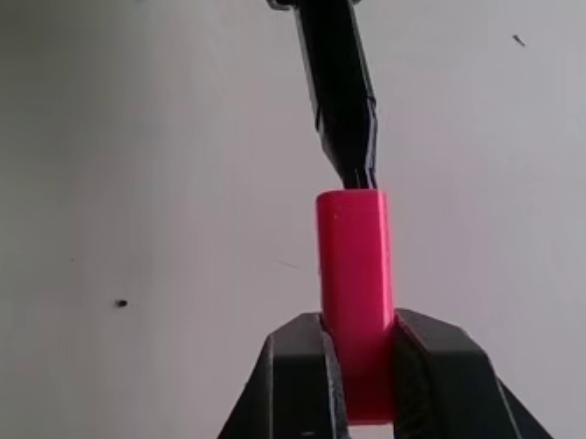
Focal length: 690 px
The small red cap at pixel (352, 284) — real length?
approx. 1.3 inches

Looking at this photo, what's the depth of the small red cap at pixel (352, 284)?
approx. 3.7 inches

